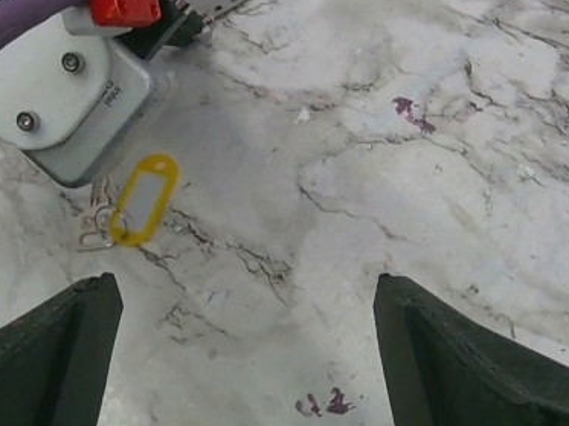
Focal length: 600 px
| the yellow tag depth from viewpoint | 278 millimeters |
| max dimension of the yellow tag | 48 millimeters |
